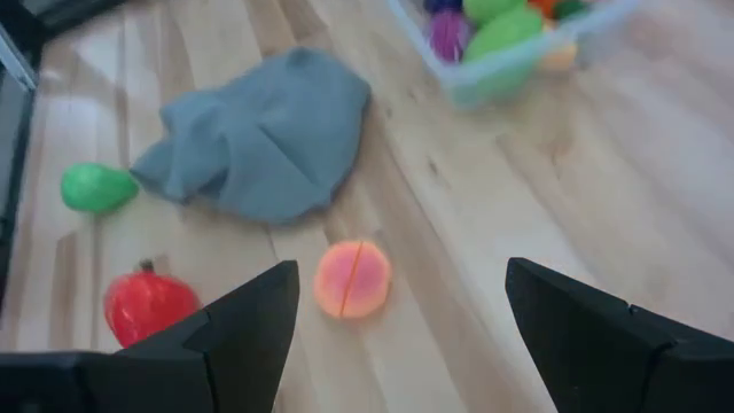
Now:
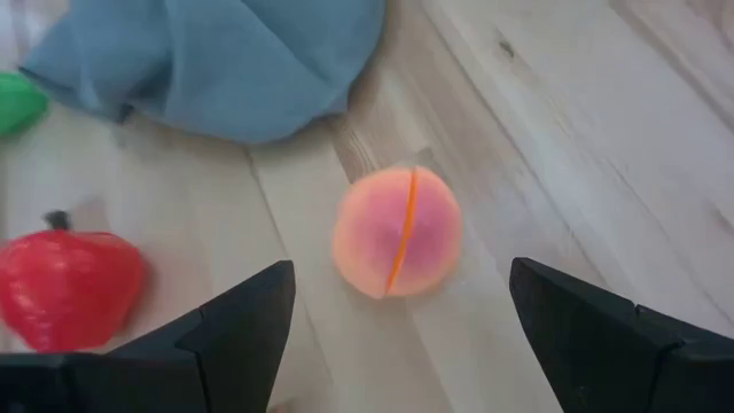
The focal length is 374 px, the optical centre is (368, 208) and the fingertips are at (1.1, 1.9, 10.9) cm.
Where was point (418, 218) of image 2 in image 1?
[360, 270]
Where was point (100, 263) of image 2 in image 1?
[170, 294]
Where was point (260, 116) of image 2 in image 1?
[277, 206]
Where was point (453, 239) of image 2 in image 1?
[382, 283]
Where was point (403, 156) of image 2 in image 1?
[364, 234]
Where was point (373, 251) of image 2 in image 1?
[334, 289]
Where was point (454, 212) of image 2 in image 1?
[384, 268]
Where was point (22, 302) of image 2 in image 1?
[125, 317]
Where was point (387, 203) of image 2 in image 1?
[344, 262]
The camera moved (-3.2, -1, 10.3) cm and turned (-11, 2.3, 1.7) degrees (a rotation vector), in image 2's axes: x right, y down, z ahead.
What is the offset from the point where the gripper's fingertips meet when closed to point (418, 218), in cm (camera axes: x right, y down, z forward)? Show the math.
In image 1: (360, 270)
Lens distortion: small
Corrected for the turn = (360, 270) rotated by (11, -2.3, -1.7) degrees = (346, 198)
Shift in x = 346 - 418 = -72 px
Pixels from centre = 346 - 368 = -22 px
Depth = (focal length * move right - pixels from centre * move ahead) / shift = (374 * (-3.2) - (-22) * 10.3) / (-72) = (-1196.8 - (-226.6)) / (-72) = -970.2 / (-72) = 13.5 cm
Right of the camera = (x - centre x) * depth / focal length = (418 - 368) * 13.5 / 374 = 1.8 cm
Down from the camera = (y - centre y) * depth / focal length = (218 - 208) * 13.5 / 374 = 0.4 cm
From the fingertips = (right, down, depth) - fingertips = (1.8, 0.4, 13.5) - (1.1, 1.9, 10.9) = (0.7, -1.5, 2.6) cm
Would closing now pinch that exact spot? no
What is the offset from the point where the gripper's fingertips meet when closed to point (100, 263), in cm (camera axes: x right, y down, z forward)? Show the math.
In image 1: (170, 294)
Lens distortion: small
Corrected for the turn = (170, 294) rotated by (11, -2.3, -1.7) degrees = (158, 228)
Shift in x = 158 - 100 = 58 px
Pixels from centre = 158 - 368 = -210 px
Depth = (focal length * move right - pixels from centre * move ahead) / shift = (374 * (-3.2) - (-210) * 10.3) / 58 = (-1196.8 - (-2163)) / 58 = 966.2 / 58 = 16.7 cm
Right of the camera ~ -12.2 cm
Down from the camera ~ 2.5 cm
From the fingertips = (right, down, depth) - fingertips = (-12.2, 2.5, 16.7) - (1.1, 1.9, 10.9) = (-13.3, 0.6, 5.8) cm
Would closing now pinch that exact spot? no
